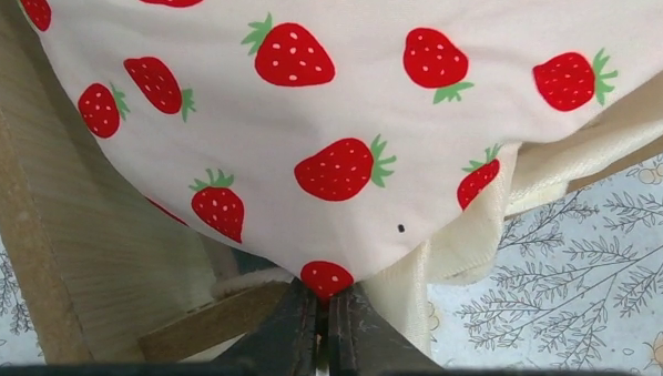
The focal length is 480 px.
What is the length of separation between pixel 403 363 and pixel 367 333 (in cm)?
1.6

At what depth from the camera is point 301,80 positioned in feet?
0.364

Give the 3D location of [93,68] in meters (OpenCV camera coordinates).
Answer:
(-0.060, -0.030, 0.123)

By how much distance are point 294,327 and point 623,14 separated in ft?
0.362

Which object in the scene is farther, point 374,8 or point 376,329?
point 374,8

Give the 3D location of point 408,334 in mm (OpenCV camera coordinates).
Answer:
(21, 40, 129)

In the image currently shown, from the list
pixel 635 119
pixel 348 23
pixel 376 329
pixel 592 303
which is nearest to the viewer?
pixel 376 329

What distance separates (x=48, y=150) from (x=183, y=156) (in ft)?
0.184

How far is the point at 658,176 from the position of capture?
27.2 cm

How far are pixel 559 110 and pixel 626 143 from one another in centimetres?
3.3

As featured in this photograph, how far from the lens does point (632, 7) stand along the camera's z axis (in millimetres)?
120

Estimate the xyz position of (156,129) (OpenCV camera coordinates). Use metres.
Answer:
(-0.044, -0.015, 0.122)

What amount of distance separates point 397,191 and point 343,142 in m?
0.018

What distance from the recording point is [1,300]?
0.276 metres

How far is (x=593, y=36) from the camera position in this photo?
121mm

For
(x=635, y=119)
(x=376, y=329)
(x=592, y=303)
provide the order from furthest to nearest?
(x=592, y=303) > (x=635, y=119) > (x=376, y=329)

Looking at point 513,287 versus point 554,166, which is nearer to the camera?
point 554,166

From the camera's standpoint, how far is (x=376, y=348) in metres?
0.081

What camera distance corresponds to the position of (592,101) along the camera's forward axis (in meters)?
0.123

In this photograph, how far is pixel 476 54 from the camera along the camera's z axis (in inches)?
4.60

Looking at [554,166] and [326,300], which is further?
[554,166]

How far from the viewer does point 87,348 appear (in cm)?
12.5

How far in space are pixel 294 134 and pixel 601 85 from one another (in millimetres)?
80
